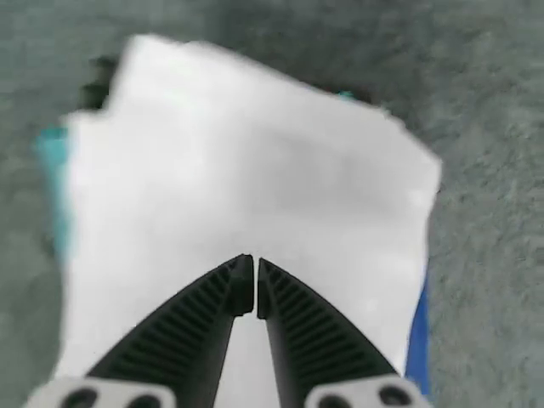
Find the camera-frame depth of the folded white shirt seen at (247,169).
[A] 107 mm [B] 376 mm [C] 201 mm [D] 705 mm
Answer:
[C]
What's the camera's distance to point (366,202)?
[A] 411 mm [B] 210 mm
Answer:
[B]
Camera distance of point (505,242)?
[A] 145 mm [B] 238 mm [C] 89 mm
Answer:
[B]
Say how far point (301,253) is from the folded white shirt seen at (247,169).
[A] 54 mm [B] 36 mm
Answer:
[A]
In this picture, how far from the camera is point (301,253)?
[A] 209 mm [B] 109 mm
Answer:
[A]
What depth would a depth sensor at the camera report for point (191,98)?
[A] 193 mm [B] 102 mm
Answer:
[A]
